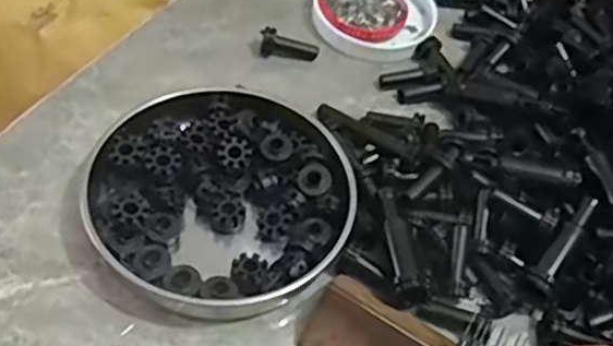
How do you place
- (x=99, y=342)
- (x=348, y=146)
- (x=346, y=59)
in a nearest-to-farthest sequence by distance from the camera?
1. (x=99, y=342)
2. (x=348, y=146)
3. (x=346, y=59)

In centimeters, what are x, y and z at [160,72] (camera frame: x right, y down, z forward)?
(-9.3, -6.4, 45.6)

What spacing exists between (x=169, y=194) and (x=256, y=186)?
1.92 inches

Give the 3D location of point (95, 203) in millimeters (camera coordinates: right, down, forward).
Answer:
(-112, 16, 382)

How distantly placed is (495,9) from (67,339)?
0.38 metres

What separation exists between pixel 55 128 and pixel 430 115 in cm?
23.4

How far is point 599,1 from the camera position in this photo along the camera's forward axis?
1.756 feet

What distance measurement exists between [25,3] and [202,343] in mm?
602

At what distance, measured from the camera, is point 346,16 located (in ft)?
1.65

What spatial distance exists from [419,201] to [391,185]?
19 mm

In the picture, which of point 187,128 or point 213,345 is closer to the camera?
point 213,345

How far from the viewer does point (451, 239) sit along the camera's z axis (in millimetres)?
383

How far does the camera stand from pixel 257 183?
399mm

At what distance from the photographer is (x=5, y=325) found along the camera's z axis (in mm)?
346

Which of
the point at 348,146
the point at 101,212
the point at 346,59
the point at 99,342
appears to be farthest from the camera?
the point at 346,59

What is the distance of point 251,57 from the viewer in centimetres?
48.0

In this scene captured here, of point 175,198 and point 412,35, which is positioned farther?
point 412,35

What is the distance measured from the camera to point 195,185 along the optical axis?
0.39 metres

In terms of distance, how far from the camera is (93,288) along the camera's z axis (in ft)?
1.20

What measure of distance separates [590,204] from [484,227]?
2.39 inches

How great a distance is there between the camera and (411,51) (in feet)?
1.62

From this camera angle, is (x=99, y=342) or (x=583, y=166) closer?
(x=99, y=342)

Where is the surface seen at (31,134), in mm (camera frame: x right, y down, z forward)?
(-158, -22, 414)
